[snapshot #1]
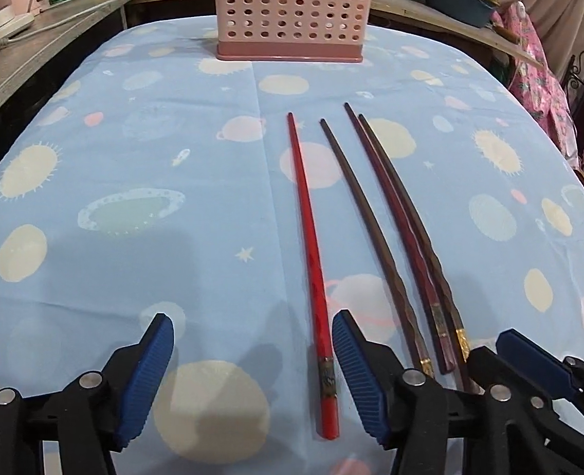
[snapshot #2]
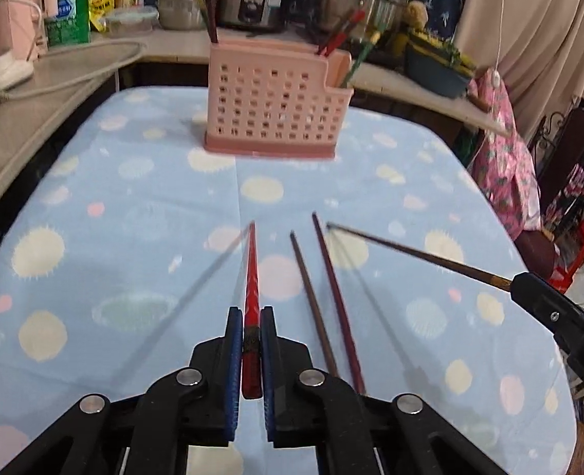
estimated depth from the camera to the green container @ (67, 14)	0.446m
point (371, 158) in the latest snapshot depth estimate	0.467m
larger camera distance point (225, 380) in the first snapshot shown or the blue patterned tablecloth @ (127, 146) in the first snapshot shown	The blue patterned tablecloth @ (127, 146) in the first snapshot shown
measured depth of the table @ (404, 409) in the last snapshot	0.062m
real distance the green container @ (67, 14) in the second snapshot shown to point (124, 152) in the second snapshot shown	0.497m
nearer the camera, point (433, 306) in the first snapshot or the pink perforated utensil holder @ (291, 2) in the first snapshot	Point (433, 306) in the first snapshot
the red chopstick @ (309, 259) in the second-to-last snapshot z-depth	0.176m
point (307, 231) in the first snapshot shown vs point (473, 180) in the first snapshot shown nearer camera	Point (307, 231) in the first snapshot shown
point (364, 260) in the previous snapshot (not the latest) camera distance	0.182m
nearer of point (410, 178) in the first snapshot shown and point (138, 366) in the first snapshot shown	Point (138, 366) in the first snapshot shown
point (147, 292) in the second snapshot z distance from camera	0.244m
